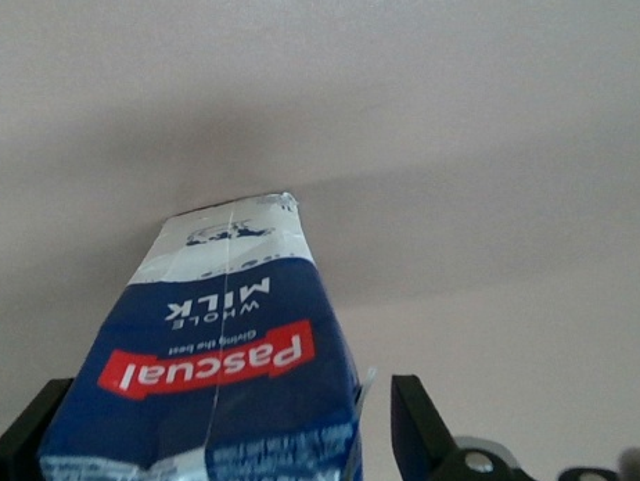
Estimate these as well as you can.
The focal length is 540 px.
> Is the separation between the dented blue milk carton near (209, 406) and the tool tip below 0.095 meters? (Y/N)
Y.
